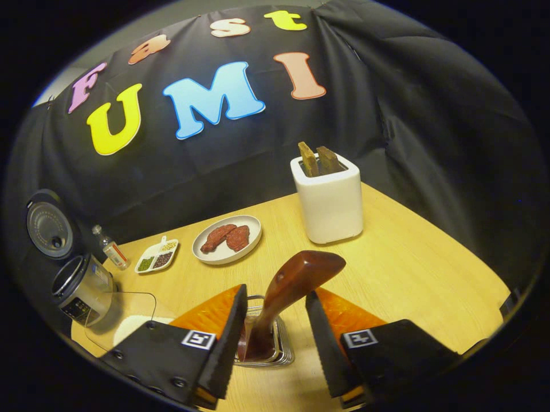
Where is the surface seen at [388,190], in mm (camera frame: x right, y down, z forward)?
(536, -88, 751)

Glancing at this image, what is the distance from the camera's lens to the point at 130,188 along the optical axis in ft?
1.895

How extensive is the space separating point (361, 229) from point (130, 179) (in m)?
0.817

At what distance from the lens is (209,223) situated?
61.7 cm

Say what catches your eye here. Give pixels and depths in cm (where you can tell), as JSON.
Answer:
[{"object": "open cooker", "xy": [79, 283]}, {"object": "white toaster", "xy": [330, 200], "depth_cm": 30.3}, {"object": "small wire basket", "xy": [278, 354]}, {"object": "dark wooden spoon", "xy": [291, 286], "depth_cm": 10.6}, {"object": "wooden table", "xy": [412, 269], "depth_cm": 23.1}, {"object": "divided dish", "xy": [157, 256], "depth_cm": 46.4}]

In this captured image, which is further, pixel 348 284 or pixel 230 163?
pixel 230 163

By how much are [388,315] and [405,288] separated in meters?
0.060

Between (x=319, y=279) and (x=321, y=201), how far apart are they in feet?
0.713

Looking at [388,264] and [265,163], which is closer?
[388,264]

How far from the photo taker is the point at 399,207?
39.7 cm

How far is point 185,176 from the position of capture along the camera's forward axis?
24.24 inches

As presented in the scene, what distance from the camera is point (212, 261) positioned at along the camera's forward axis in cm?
38.2

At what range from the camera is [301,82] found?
1.832 feet

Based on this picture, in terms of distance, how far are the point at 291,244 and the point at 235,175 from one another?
37.8cm

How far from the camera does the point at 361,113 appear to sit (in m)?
0.627

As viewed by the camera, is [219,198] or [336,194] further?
[219,198]

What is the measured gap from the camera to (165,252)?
0.477m

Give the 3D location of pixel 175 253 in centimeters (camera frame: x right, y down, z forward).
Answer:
(-30.2, 16.3, 48.1)
